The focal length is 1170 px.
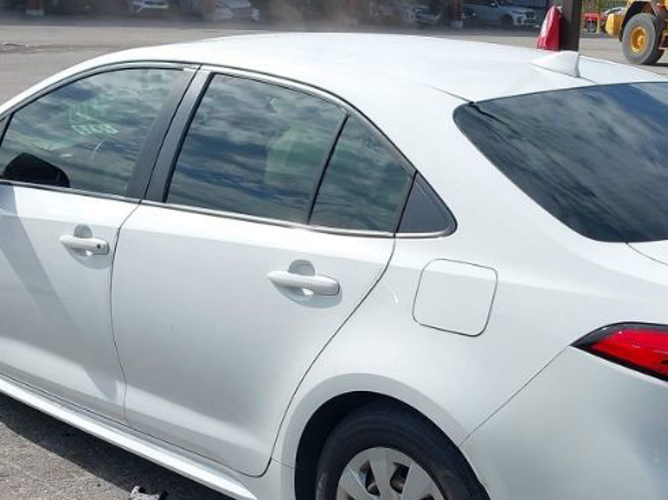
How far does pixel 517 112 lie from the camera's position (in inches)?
132

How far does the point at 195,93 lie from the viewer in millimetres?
3887

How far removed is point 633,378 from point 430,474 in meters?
0.64

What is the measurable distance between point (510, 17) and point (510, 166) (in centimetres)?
4823

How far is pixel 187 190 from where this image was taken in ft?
12.3

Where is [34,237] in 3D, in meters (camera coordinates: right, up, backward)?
(-1.04, 0.04, -4.22)

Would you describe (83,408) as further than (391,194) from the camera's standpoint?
Yes

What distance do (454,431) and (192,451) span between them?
117 centimetres

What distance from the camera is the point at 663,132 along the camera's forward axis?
11.5ft

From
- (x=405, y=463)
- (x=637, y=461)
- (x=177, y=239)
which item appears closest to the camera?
(x=637, y=461)

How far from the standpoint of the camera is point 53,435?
4.71 m

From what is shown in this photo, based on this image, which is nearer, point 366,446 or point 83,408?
point 366,446

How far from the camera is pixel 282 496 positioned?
342 centimetres

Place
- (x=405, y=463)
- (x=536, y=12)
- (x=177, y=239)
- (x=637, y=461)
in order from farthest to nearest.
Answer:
(x=536, y=12) > (x=177, y=239) > (x=405, y=463) > (x=637, y=461)

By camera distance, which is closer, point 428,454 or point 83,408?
point 428,454

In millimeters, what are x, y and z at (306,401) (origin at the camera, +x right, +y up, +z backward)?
(-77, -421, -3242)

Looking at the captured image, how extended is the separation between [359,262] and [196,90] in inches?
41.0

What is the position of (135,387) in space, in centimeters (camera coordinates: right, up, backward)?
(-65, -45, -388)

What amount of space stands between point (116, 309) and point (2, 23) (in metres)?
32.8

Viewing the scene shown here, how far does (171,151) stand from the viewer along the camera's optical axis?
386 cm

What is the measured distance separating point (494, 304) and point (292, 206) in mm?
846

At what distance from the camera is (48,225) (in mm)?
4163

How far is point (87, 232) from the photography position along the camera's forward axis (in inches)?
157
